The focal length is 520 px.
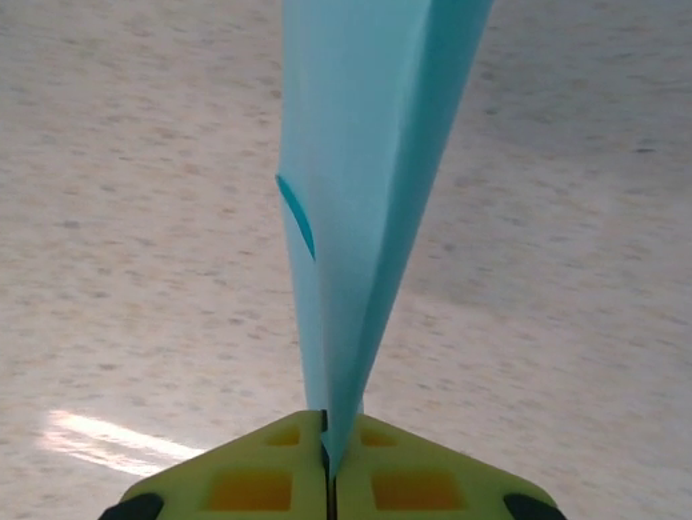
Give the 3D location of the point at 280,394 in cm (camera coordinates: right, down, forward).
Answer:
(-3.3, 6.6, 25.9)

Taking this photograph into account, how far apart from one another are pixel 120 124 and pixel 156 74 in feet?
0.103

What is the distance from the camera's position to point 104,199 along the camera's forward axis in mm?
258

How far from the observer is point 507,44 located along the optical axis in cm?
25.0

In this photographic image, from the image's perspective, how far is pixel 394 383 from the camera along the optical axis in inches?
10.15

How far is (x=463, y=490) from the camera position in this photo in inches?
2.56

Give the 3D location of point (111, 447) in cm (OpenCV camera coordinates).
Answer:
(-12.0, 9.6, 26.2)

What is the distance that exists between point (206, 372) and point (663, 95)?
0.847 ft

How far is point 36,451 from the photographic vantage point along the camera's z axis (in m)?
0.263

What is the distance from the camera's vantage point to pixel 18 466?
0.264 metres

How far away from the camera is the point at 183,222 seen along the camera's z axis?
0.844 feet

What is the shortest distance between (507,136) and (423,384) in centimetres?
12.6

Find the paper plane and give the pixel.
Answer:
(362, 119)

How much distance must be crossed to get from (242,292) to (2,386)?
13.6cm

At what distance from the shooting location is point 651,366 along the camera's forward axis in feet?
0.834
